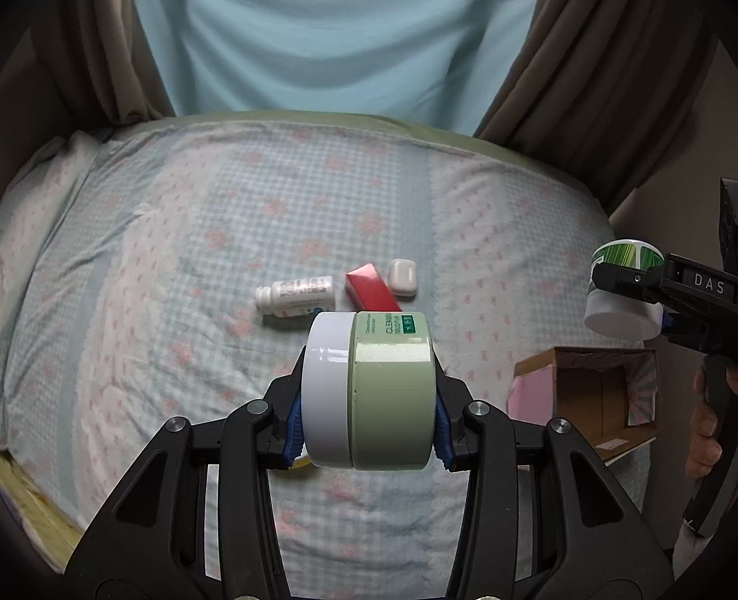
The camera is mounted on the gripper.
- Planning a pinch grasp on the white bottle at pixel (300, 297): how wide is it? Use mm.
- About 46 millimetres, judging by the image.
- If I drew a straight line from the blue cloth at pixel (434, 63) to the white bottle at pixel (300, 297), how long would it be? Use mm.
- approx 791 millimetres
- Depth reading at the blue cloth? Use mm.
- Depth: 653 millimetres.
